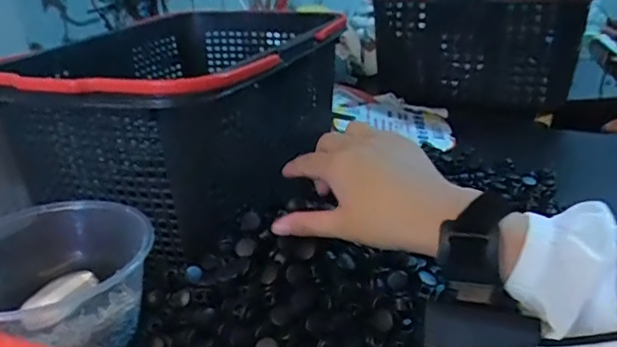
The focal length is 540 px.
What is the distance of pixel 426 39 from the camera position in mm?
891

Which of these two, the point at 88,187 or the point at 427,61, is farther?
the point at 427,61

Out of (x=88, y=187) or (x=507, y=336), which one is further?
(x=88, y=187)

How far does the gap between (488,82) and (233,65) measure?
400 millimetres

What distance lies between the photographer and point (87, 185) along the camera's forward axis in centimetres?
43.6

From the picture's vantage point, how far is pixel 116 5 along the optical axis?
2.581ft

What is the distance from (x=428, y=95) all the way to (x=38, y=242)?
2.262ft

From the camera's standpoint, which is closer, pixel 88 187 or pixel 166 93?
pixel 166 93

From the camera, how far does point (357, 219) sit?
1.240 ft

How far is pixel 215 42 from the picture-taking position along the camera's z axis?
689mm

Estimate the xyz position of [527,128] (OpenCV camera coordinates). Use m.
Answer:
(0.325, -0.067, 0.816)

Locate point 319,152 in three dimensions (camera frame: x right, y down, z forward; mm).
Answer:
(9, -16, 418)

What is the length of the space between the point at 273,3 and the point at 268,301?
2.681ft

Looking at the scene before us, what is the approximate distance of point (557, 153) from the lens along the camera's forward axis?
0.82 metres

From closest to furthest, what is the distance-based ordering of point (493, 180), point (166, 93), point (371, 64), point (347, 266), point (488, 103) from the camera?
point (166, 93)
point (347, 266)
point (493, 180)
point (488, 103)
point (371, 64)

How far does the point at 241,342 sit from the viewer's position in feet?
1.19

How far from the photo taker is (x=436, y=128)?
786 millimetres

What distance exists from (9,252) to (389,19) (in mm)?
677

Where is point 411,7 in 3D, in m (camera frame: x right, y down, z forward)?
(0.159, -0.257, 0.847)

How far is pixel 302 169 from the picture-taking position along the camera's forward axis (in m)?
0.42

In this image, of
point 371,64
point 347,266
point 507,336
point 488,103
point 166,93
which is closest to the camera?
point 507,336

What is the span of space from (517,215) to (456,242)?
4.8 centimetres

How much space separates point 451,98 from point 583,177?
0.24 m
